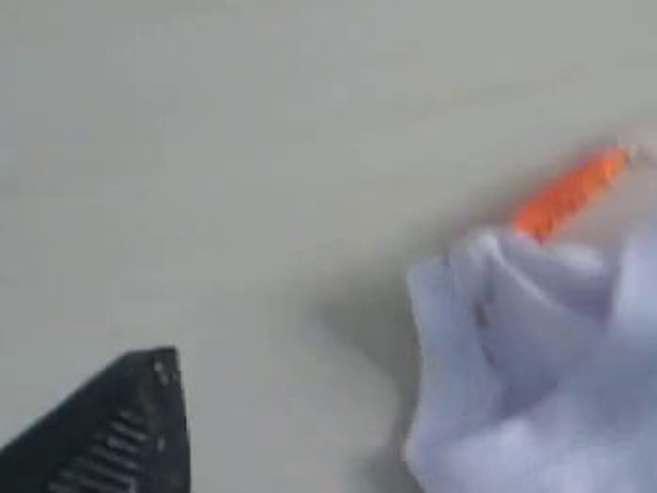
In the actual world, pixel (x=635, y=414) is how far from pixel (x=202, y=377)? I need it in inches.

5.0 inches

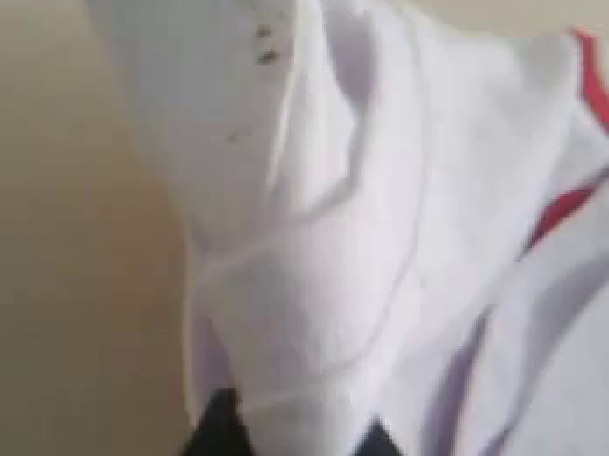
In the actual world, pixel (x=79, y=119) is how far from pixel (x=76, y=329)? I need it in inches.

2.1 inches

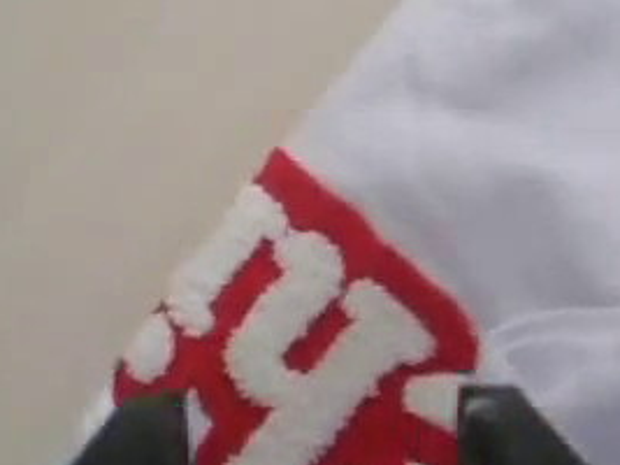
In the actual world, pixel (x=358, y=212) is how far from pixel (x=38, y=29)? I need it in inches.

8.3 inches

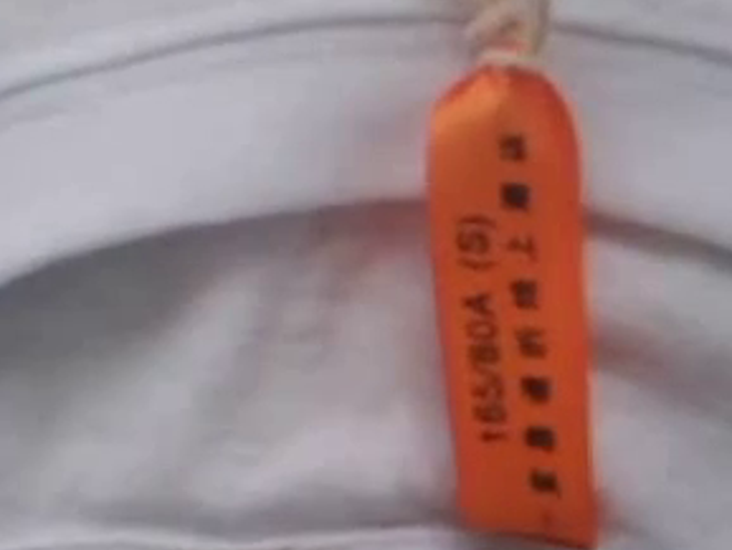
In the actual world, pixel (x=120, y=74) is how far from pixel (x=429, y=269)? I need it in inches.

1.4 inches

